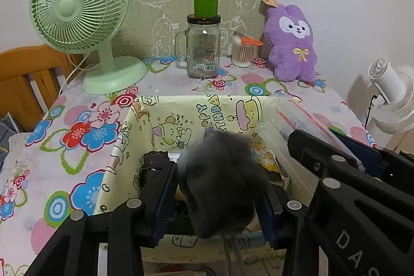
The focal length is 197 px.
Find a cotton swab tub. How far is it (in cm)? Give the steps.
Location: (242, 53)
Edge pixels: (232, 47), (256, 56)
Span in the image = sqrt((256 - 232)**2 + (56 - 47)**2) = 26 px
True span ~ 6.5 cm
Distance from the camera = focal length * true span / span in the image = 197 * 6.5 / 26 = 49.2 cm
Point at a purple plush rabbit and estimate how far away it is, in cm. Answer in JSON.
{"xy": [293, 46], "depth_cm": 42.4}
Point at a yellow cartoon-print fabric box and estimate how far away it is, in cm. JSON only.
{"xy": [197, 100], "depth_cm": 21.2}
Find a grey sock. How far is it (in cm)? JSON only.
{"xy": [220, 180], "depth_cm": 7.8}
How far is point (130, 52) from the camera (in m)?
0.526
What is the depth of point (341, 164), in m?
0.071
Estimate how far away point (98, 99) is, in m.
0.375
